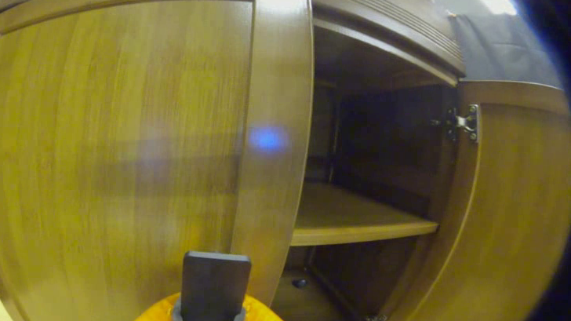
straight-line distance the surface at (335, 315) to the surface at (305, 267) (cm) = 22.0
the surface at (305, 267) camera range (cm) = 65.0
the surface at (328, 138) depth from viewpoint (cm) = 64.7
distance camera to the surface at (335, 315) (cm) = 44.3
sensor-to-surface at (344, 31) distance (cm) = 24.7
